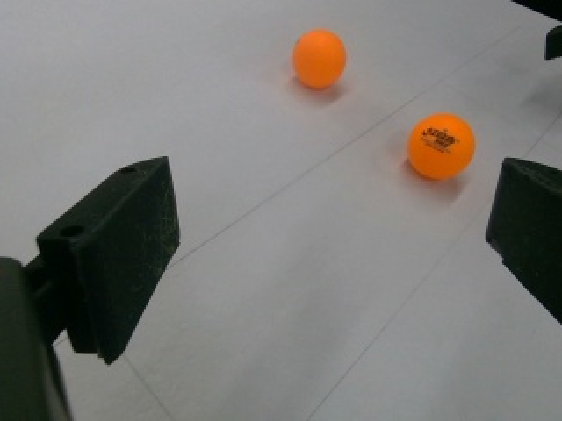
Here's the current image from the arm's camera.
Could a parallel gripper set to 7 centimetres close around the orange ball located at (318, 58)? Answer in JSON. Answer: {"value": true}
